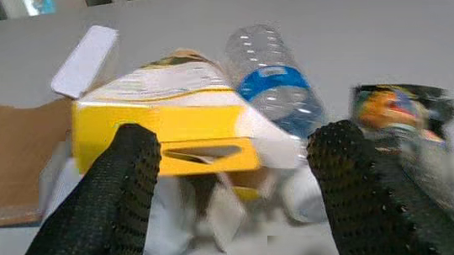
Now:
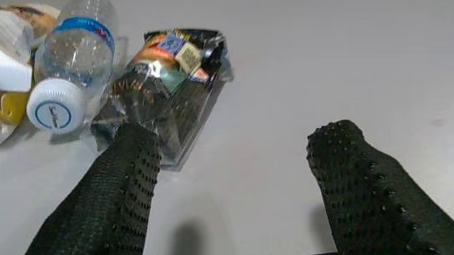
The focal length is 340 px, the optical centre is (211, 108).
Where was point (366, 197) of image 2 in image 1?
on the gripper
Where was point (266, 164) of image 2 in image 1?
out of view
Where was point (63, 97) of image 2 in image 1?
hidden
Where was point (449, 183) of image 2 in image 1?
out of view
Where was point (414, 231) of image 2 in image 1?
on the gripper
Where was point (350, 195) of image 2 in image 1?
on the gripper
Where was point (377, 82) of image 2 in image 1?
out of view
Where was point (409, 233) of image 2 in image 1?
on the gripper
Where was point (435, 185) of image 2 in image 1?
out of view
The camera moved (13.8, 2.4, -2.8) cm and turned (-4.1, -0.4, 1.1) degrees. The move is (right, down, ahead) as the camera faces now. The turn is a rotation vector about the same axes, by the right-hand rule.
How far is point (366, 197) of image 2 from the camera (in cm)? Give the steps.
In image 1: it moves with the camera, so can't triangulate
Depth by eye ≈ 7.2 cm
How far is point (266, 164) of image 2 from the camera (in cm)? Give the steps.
In image 1: out of view, so can't triangulate
Depth by eye ≈ 16.2 cm
